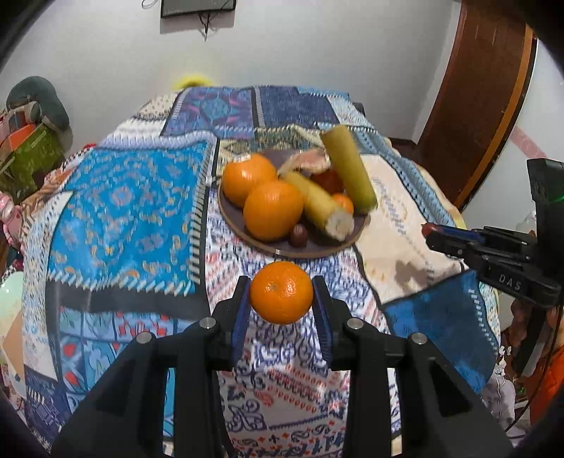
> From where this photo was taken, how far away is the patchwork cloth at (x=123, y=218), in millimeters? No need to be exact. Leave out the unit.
215
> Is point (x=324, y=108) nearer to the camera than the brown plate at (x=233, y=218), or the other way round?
brown plate at (x=233, y=218)
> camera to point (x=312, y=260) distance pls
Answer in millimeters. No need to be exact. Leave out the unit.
229
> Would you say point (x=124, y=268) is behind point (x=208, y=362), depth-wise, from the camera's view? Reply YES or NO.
YES
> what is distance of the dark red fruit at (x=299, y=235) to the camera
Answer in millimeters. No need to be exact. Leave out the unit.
221
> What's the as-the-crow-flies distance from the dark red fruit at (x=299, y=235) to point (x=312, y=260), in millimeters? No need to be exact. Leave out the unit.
32
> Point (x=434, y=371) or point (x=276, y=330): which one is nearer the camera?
point (x=434, y=371)
